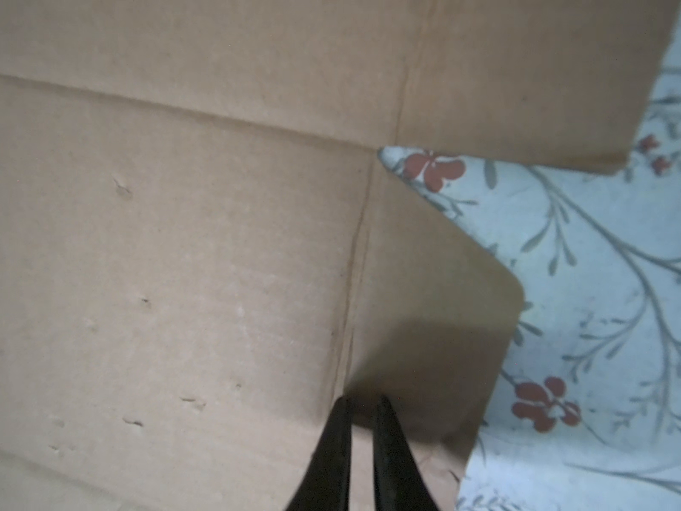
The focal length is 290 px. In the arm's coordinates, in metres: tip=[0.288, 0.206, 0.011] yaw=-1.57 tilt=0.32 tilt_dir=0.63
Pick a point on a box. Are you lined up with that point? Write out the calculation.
Box: pixel (168, 222)
Where the gripper would land: (361, 405)
Offset right in the picture ≈ -0.062 m
Offset up in the picture ≈ 0.057 m
Picture right, in the arm's axes = (cos(yaw), sin(yaw)) = (cos(-1.57), sin(-1.57)) = (0.001, -1.000)
Picture up, in the arm's axes = (-sin(yaw), cos(yaw)) = (1.000, 0.001)
Move = offset right * picture right + offset up * picture up = -0.062 * (0.001, -1.000) + 0.057 * (1.000, 0.001) = (0.057, 0.062) m
Goal = tip + move = (0.288, 0.206) + (0.057, 0.062) = (0.345, 0.268) m
Distance to move = sqrt(0.057^2 + 0.062^2) = 0.084 m
Lined up (within 0.02 m)? 0.084 >= 0.02, so no
